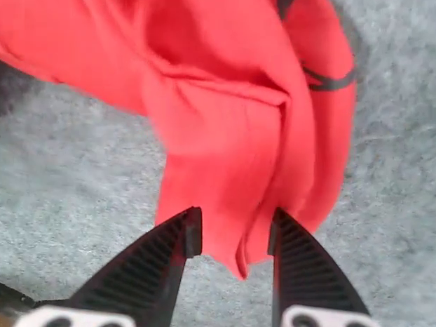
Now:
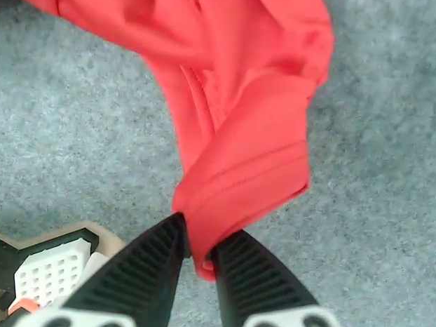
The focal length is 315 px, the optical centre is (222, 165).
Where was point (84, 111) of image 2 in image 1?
[113, 222]
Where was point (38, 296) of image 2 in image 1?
out of view
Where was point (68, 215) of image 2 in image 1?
hidden
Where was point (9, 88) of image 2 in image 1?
[36, 191]
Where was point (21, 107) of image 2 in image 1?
[47, 207]
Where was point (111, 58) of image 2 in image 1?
[148, 186]
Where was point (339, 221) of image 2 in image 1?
out of view
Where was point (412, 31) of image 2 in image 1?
out of view
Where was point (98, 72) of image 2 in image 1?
[132, 194]
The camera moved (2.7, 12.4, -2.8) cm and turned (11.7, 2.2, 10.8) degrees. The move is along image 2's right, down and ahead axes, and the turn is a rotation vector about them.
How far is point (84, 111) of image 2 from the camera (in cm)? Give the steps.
Same point in image 1: (113, 222)
Lens distortion: small
Corrected for the turn = (113, 222) rotated by (-11.7, -2.2, -10.8) degrees = (111, 316)
Shift in y = 316 - 111 = 205 px
Pixels from centre = 316 - 165 = 151 px
Depth = (focal length × move down - pixels from centre × move ahead) / shift = (315 × 12.4 - 151 × (-2.8)) / 205 = (3906 - (-422.8)) / 205 = 4328.8 / 205 = 21.1 cm
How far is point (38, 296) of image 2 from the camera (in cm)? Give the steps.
Same point in image 1: out of view, so can't triangulate
Depth by eye ≈ 24.9 cm
